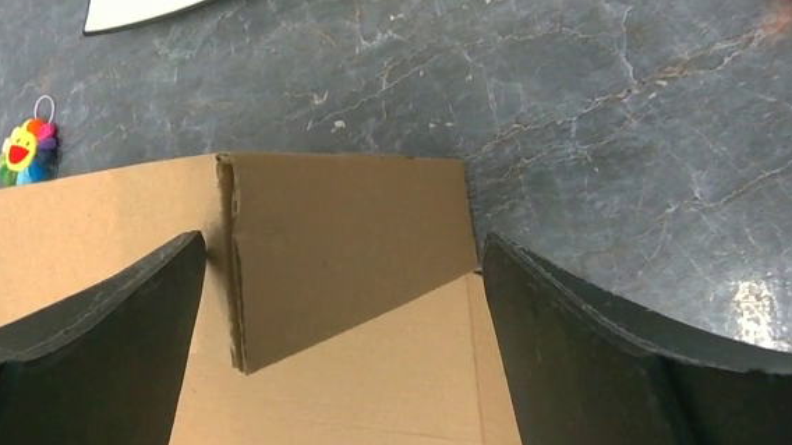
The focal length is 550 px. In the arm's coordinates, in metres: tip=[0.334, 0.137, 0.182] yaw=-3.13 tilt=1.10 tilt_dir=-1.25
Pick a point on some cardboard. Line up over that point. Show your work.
Cardboard: at (345, 299)
Going straight down, the gripper lands at: (508, 245)
Error right in the image ≈ -0.018 m
Error up in the image ≈ -0.018 m
Image right, in the arm's axes = (cos(yaw), sin(yaw)) = (cos(-3.13), sin(-3.13)) = (-1.000, -0.012)
Image up, in the arm's axes = (-sin(yaw), cos(yaw)) = (0.012, -1.000)
Move = error right · image right + error up · image up = -0.018 · (-1.000, -0.012) + (-0.018) · (0.012, -1.000) = (0.018, 0.018) m
Target = tip + move = (0.334, 0.137) + (0.018, 0.018) = (0.352, 0.155) m
Distance to move = √(0.018² + 0.018²) = 0.025 m
Lined up to begin with (within 0.02 m)? 0.025 ≥ 0.02, so no
